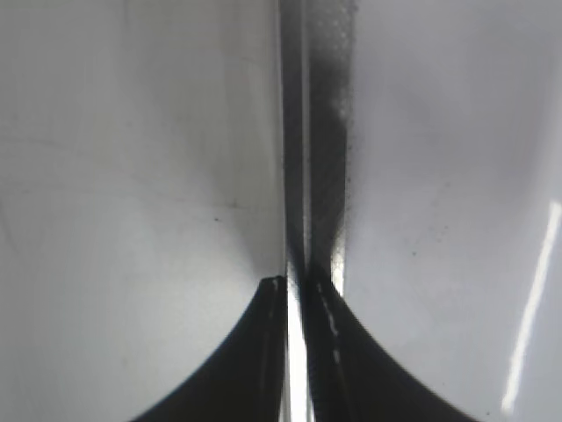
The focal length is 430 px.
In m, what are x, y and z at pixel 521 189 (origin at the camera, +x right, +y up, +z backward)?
(0.064, 0.002, -0.115)

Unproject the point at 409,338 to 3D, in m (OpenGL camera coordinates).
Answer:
(0.039, -0.043, -0.133)

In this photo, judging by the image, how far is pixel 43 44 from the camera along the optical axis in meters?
0.097

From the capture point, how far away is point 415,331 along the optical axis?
0.132 metres

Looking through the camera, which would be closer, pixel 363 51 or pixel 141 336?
pixel 363 51

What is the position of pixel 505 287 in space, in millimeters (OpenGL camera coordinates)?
(66, -27, -128)

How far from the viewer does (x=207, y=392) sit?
0.223 feet

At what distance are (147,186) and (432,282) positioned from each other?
0.276ft

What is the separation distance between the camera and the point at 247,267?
123mm

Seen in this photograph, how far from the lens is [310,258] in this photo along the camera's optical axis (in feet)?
0.394

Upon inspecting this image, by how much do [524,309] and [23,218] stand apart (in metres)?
0.144

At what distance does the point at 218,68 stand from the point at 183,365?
92 millimetres

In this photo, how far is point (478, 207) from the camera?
0.117m

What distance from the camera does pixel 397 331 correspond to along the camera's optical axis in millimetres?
132

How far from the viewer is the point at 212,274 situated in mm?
124

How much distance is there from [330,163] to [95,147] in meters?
0.059

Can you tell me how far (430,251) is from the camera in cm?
12.2

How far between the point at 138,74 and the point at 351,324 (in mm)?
74

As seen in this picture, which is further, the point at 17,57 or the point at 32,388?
the point at 32,388

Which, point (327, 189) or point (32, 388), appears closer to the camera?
point (327, 189)

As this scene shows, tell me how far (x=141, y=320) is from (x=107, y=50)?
76mm
